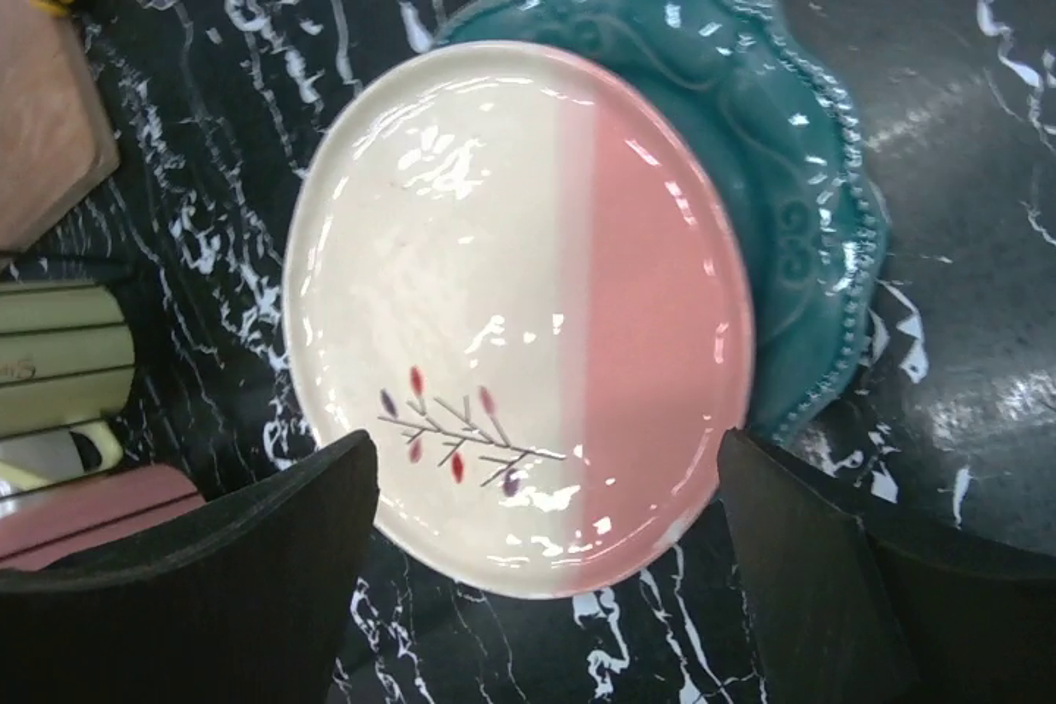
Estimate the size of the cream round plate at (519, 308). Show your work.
Physical size ≈ 20.1 cm
Edges: (449, 49), (584, 590)
Size in the image = √((584 - 449)² + (590 - 49)²) = 558 px
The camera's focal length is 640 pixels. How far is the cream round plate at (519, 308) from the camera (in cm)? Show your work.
Depth = focal length · physical size / size in the image = 640 · 20.1 / 558 = 23.1 cm
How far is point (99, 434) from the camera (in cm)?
35.4
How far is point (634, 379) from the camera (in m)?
0.214
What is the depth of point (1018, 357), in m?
0.198
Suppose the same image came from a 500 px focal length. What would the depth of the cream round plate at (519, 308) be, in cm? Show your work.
Depth = focal length · physical size / size in the image = 500 · 20.1 / 558 = 18.0 cm
